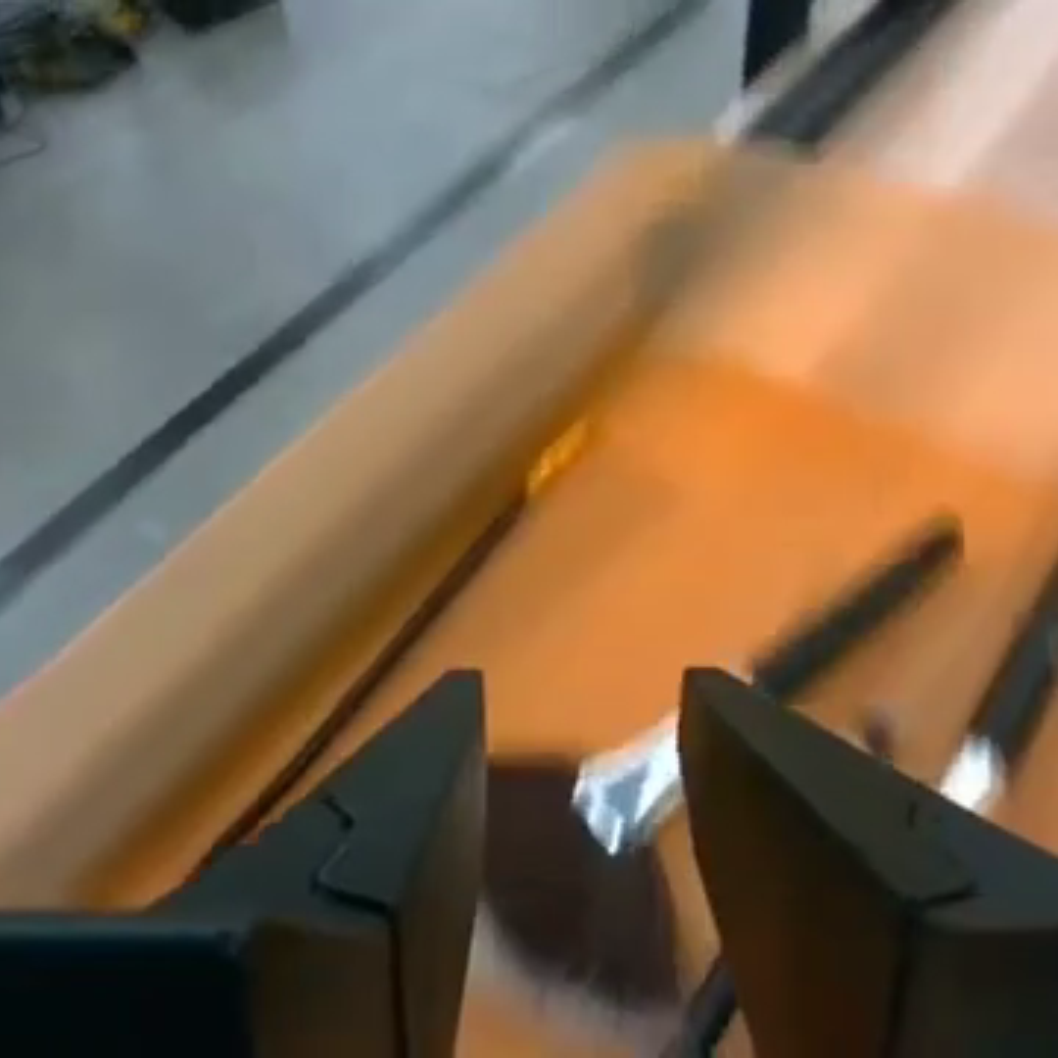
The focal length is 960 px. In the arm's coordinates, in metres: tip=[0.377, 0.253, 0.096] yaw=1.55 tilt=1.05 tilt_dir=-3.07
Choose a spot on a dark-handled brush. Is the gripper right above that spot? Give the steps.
Dark-handled brush: pixel (574, 927)
Where the gripper would land: (640, 952)
Error right in the picture ≈ -0.012 m
Error up in the picture ≈ 0.005 m
Picture right, in the arm's axes = (cos(yaw), sin(yaw)) = (cos(1.55), sin(1.55)) = (0.021, 1.000)
Picture up, in the arm's axes = (-sin(yaw), cos(yaw)) = (-1.000, 0.021)
Move = error right × picture right + error up × picture up = -0.012 × (0.021, 1.000) + 0.005 × (-1.000, 0.021) = (-0.005, -0.012) m
Goal = tip + move = (0.377, 0.253) + (-0.005, -0.012) = (0.372, 0.241) m
Length of the move = √((-0.005)² + (-0.012)²) = 0.013 m
Lined up (within 0.02 m)? 0.013 < 0.02, so yes
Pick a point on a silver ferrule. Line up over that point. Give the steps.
Silver ferrule: pixel (627, 792)
Where the gripper would land: (640, 952)
Error right in the picture ≈ 0.000 m
Error up in the picture ≈ 0.033 m
Picture right, in the arm's axes = (cos(yaw), sin(yaw)) = (cos(1.55), sin(1.55)) = (0.021, 1.000)
Picture up, in the arm's axes = (-sin(yaw), cos(yaw)) = (-1.000, 0.021)
Move = error right × picture right + error up × picture up = 0.000 × (0.021, 1.000) + 0.033 × (-1.000, 0.021) = (-0.033, 0.001) m
Goal = tip + move = (0.377, 0.253) + (-0.033, 0.001) = (0.344, 0.254) m
Length of the move = √((-0.033)² + 0.001²) = 0.033 m
Lined up already (within 0.02 m)? 0.033 ≥ 0.02, so no
